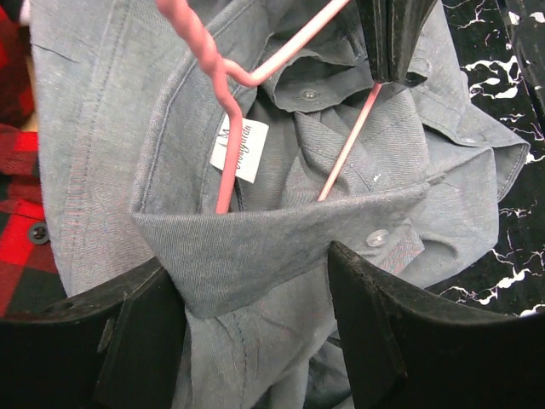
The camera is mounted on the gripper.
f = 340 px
how far apart the point at <324, 262> and the point at <331, 48>
Measure in centimetres.
14.7 centimeters.
Looking at this photo, would you say the point at <331, 48> is nearer to the camera than the point at <324, 262>? True or false?
False.
For this image, determine the depth of the point at <511, 199>. Measure in centimetres.
29.5 centimeters.
